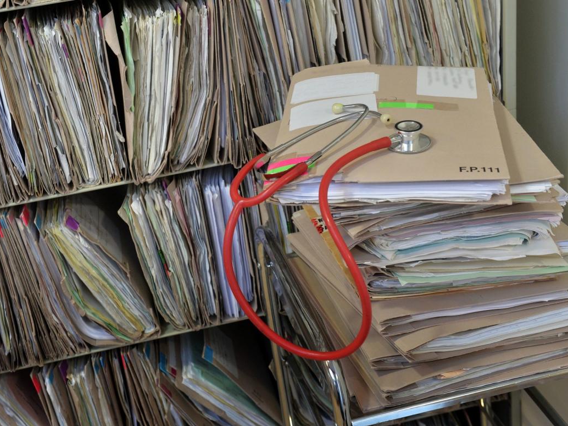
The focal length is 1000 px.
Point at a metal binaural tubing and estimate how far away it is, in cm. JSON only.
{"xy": [328, 124], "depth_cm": 118.0}
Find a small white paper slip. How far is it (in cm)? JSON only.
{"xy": [334, 87], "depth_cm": 126.7}
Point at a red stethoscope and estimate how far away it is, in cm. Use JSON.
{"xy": [392, 143], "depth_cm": 113.3}
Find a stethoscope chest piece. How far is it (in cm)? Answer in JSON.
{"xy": [409, 138], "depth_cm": 112.8}
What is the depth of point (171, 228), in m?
1.542
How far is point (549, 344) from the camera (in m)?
1.178
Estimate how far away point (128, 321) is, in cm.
160.2
